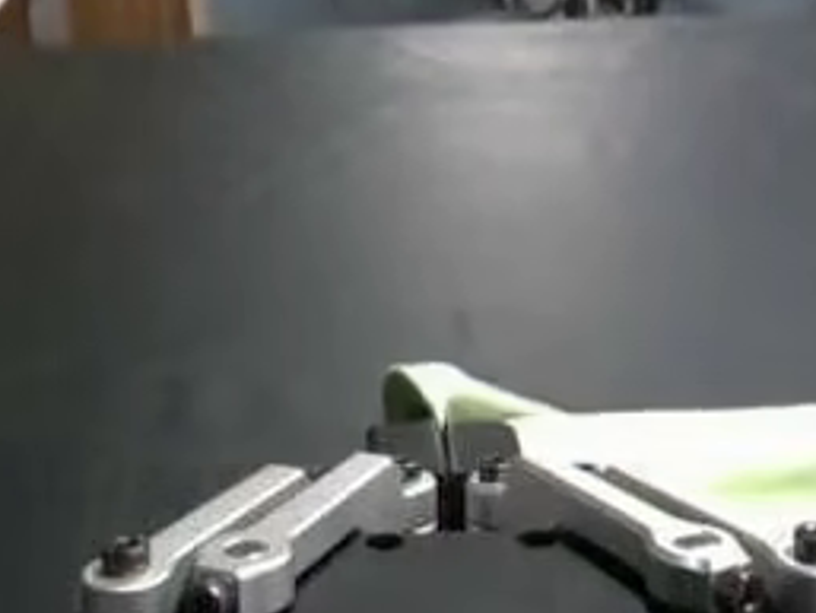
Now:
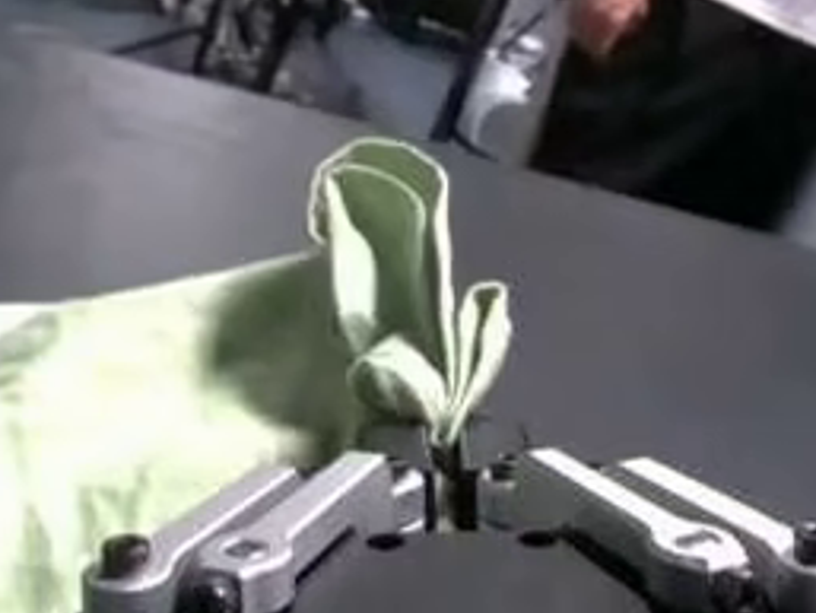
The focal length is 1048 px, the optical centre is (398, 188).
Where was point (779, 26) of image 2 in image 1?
out of view
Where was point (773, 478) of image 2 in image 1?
out of view
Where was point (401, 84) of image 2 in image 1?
out of view
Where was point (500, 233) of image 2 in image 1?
out of view
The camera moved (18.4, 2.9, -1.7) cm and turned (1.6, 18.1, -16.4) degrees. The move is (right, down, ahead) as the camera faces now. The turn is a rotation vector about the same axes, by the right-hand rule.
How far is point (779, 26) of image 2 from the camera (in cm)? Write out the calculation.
Match in image 1: out of view, so can't triangulate
Depth by eye ≈ 128.2 cm
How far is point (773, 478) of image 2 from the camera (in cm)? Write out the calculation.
Match in image 1: out of view, so can't triangulate
Depth by eye ≈ 49.4 cm
